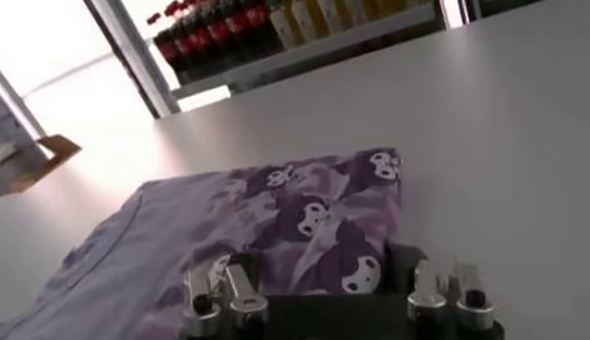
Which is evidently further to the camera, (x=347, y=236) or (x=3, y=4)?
(x=3, y=4)

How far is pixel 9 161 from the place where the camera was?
2936 millimetres

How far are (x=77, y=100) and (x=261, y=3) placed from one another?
1.987 m

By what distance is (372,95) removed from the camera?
0.439 metres

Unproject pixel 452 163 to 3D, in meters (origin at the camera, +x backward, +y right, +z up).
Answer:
(-0.283, 0.110, 0.004)

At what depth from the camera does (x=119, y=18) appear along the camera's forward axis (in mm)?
2108

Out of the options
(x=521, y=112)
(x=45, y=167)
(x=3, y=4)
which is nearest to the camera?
(x=521, y=112)

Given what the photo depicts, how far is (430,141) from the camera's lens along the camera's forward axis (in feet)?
1.041

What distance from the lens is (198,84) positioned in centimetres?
134.5

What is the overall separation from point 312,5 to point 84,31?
68.58 inches

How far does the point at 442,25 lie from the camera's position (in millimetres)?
899

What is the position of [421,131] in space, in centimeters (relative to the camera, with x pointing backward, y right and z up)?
(-33.6, 10.4, 3.2)

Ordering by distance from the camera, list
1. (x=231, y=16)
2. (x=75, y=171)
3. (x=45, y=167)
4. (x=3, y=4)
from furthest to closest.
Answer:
(x=45, y=167) > (x=3, y=4) > (x=231, y=16) > (x=75, y=171)

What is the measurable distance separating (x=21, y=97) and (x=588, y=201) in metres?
3.358

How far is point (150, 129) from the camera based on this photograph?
73.5 centimetres

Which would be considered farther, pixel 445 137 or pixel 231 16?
pixel 231 16

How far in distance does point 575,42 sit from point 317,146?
0.802 feet

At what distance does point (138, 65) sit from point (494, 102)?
222.3 cm

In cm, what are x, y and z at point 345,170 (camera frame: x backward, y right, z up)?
(-28.2, 3.4, 0.0)

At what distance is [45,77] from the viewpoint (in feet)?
8.715

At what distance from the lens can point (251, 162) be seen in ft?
1.409

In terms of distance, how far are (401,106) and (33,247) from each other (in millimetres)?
449

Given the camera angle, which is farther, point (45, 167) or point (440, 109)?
point (45, 167)
